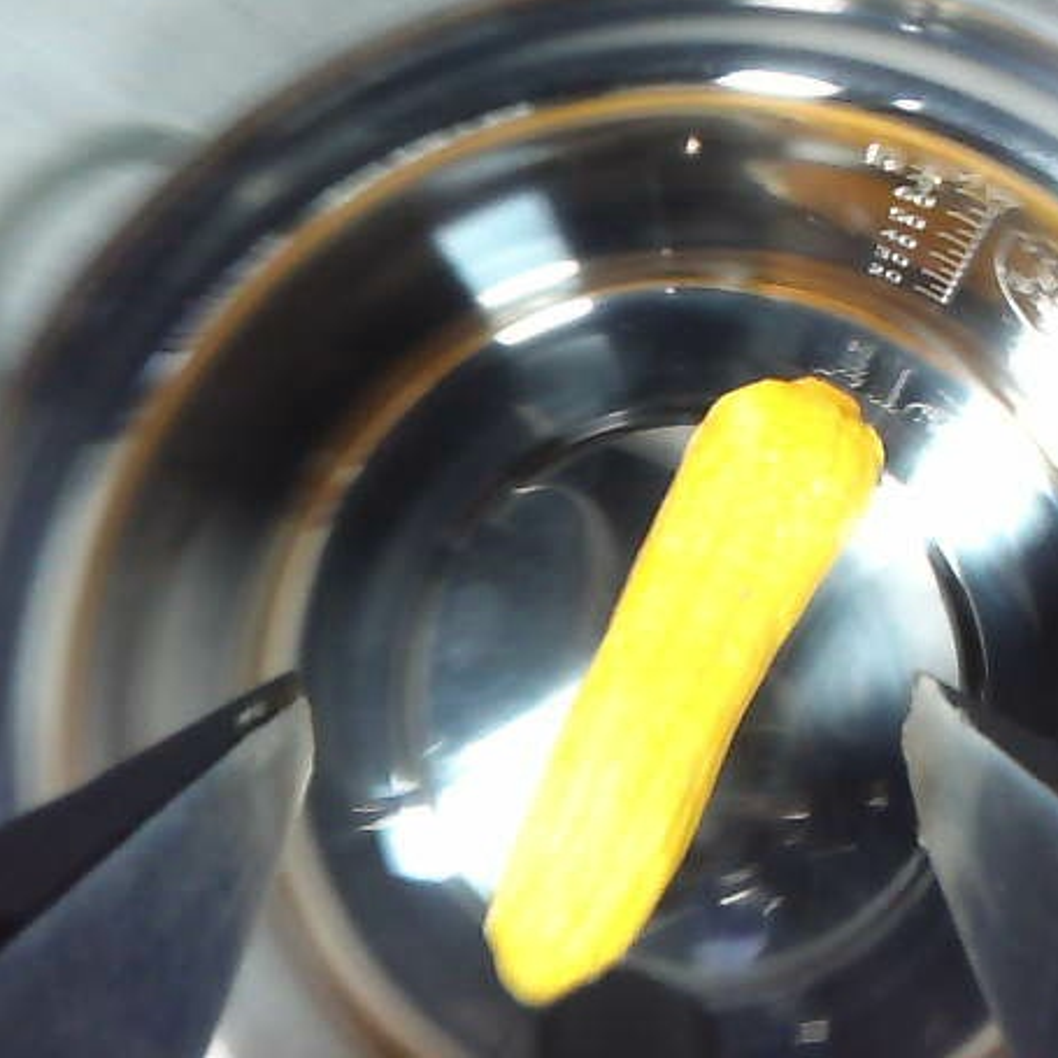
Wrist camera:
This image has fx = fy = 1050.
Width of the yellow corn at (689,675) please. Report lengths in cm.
Approx. 3.0 centimeters.
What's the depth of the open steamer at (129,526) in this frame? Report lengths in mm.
Approx. 189 millimeters.
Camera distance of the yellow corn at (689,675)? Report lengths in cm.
Approx. 20.0 centimeters.
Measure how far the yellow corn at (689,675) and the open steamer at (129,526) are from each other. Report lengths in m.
Approx. 0.106 meters.
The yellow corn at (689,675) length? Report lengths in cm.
Approx. 13.5 centimeters.
